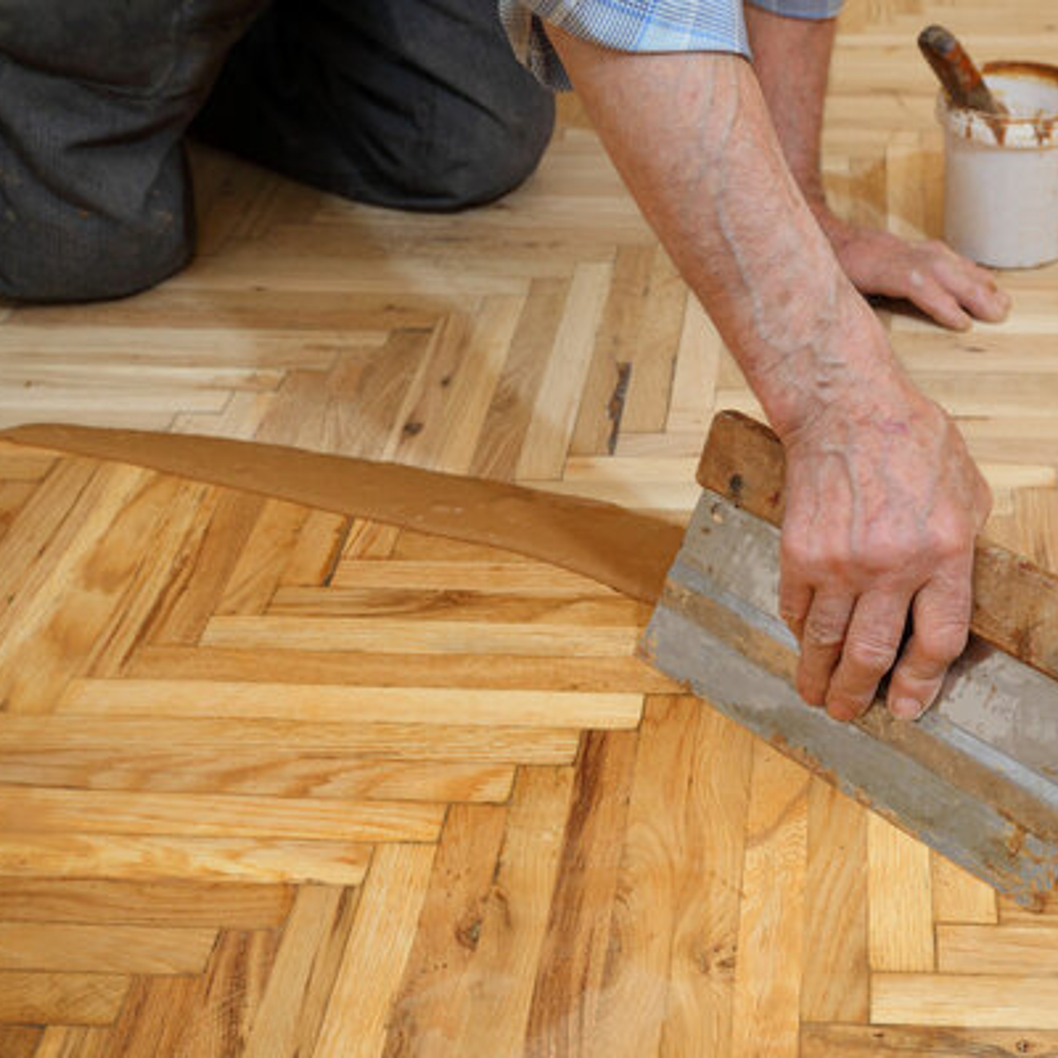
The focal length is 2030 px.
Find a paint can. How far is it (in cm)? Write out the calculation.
Pixel: (1017, 165)
Edge pixels: (990, 263), (1043, 64)
Apparent size = sqrt((1043 - 990)^2 + (263 - 64)^2) = 206 px
Actual size ≈ 13.5 cm
Depth = focal length * actual size / apparent size = 2030 * 13.5 / 206 = 133.0 cm
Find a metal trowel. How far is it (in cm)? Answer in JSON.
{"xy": [985, 704], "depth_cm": 92.9}
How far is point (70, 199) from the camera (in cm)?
135.7
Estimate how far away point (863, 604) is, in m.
0.893
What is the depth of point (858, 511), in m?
0.875
